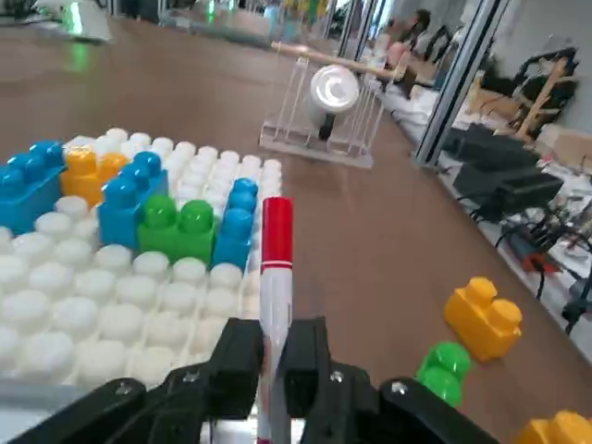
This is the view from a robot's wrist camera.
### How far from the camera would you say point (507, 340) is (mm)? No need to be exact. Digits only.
332

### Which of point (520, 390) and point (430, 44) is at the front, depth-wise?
point (520, 390)

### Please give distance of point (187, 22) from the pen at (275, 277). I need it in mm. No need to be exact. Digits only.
2535

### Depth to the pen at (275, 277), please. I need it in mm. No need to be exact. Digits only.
134

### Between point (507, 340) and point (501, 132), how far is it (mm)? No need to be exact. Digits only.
1244

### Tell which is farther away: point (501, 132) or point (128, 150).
point (501, 132)

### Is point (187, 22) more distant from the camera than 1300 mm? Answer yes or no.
yes

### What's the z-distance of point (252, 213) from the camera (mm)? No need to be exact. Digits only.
342

